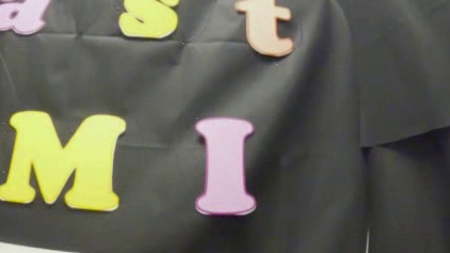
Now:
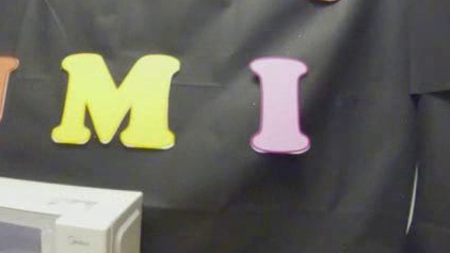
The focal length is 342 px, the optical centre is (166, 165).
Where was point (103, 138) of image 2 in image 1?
[48, 198]
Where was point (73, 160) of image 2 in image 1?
[16, 219]
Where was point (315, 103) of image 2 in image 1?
[261, 162]
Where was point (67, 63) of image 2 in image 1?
[15, 120]
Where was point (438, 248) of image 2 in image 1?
out of view
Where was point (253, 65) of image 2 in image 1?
[198, 126]
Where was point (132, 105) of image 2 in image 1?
[77, 165]
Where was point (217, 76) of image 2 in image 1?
[162, 137]
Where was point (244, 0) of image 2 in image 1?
[193, 58]
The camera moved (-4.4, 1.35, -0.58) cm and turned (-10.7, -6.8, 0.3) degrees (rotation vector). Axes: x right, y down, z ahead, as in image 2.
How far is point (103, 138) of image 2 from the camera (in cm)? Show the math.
Match in image 1: (48, 198)
Lens distortion: too large to triangulate
Estimated depth ≈ 94.7 cm
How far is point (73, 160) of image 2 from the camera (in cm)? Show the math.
Match in image 1: (16, 219)
Lens distortion: too large to triangulate
Estimated depth ≈ 95.5 cm
